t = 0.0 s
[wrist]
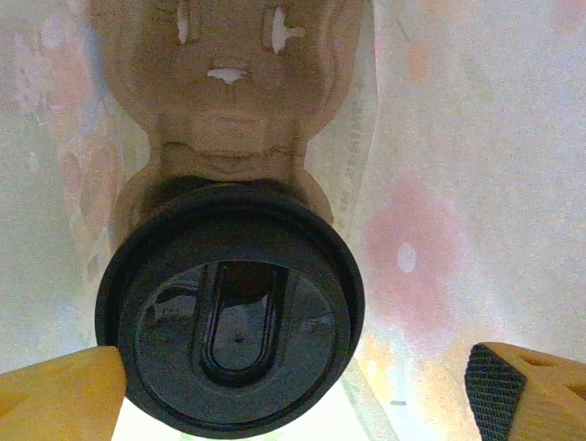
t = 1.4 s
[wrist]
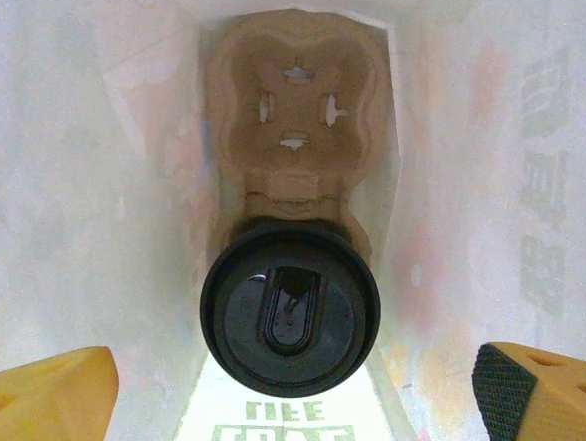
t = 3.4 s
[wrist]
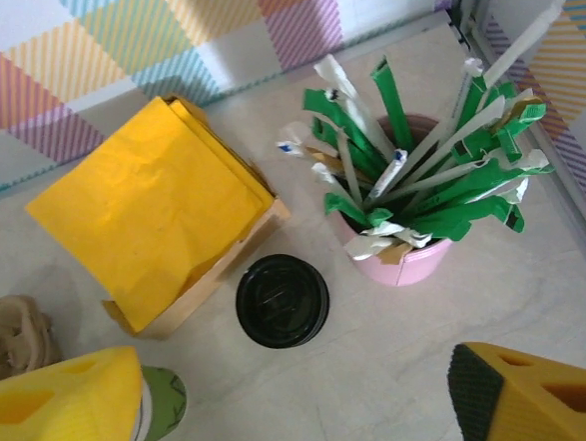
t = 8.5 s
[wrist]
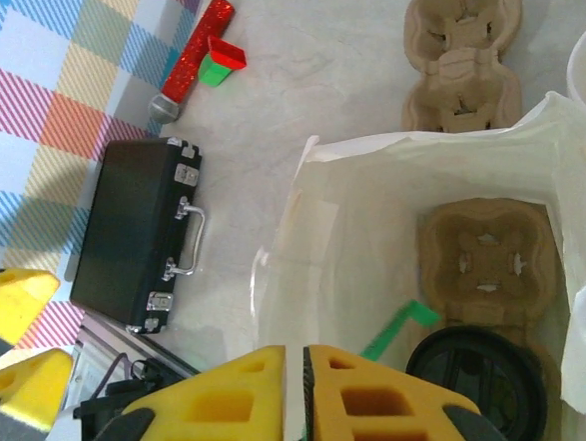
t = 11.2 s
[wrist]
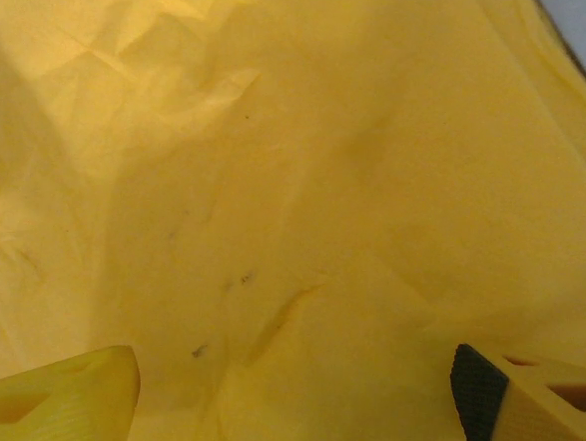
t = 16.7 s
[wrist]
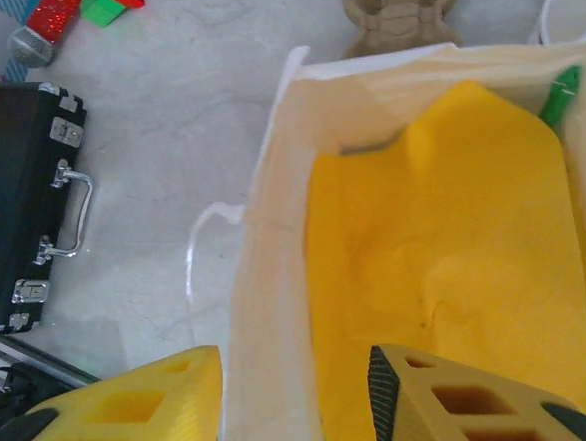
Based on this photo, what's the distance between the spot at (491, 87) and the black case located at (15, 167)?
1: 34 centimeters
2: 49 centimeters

2: 49 centimeters

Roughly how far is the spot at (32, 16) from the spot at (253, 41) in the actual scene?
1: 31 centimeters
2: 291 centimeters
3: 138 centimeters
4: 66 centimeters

1: 31 centimeters

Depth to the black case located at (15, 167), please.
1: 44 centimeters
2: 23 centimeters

1: 44 centimeters

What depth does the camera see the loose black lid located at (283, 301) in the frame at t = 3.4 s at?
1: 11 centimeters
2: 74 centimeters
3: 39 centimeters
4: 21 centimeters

3: 39 centimeters

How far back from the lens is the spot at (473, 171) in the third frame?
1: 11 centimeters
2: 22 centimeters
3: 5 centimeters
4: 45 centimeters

2: 22 centimeters

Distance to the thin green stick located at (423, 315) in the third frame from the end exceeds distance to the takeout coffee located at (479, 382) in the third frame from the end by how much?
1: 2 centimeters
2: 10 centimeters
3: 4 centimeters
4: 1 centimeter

2: 10 centimeters

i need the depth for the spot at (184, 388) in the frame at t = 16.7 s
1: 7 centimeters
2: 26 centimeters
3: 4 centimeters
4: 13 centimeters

1: 7 centimeters

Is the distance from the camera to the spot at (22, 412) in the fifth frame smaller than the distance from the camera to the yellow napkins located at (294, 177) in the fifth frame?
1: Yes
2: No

1: Yes

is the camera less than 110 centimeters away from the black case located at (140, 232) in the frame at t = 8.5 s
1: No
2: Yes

2: Yes

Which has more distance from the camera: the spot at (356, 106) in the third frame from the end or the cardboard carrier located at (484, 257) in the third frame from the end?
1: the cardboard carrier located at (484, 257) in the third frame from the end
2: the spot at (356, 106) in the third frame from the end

2: the spot at (356, 106) in the third frame from the end

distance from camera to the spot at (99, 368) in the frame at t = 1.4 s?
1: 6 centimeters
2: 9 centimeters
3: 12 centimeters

2: 9 centimeters

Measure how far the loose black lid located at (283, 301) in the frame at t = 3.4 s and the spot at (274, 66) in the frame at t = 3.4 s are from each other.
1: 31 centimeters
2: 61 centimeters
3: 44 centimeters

1: 31 centimeters

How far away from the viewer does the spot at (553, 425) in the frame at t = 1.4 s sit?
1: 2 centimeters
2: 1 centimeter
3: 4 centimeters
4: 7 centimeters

4: 7 centimeters

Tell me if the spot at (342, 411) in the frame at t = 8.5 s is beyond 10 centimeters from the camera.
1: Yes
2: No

2: No

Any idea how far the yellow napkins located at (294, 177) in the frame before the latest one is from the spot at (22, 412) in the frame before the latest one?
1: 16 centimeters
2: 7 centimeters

2: 7 centimeters

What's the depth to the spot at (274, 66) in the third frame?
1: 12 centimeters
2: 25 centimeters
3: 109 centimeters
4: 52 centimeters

4: 52 centimeters

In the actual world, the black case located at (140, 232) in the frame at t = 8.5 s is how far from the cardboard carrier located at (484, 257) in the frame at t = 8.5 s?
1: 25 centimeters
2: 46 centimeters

2: 46 centimeters

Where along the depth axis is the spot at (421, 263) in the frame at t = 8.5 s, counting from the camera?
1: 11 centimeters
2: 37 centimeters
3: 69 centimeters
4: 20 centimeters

2: 37 centimeters

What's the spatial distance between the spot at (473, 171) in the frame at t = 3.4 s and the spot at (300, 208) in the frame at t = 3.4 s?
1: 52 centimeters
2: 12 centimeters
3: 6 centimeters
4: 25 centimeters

4: 25 centimeters

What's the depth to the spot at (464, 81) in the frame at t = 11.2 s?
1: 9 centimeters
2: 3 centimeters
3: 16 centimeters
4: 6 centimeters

1: 9 centimeters

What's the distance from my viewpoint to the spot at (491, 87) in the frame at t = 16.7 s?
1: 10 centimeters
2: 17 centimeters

2: 17 centimeters

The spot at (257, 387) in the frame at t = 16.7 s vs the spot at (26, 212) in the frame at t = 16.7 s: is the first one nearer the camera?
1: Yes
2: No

1: Yes

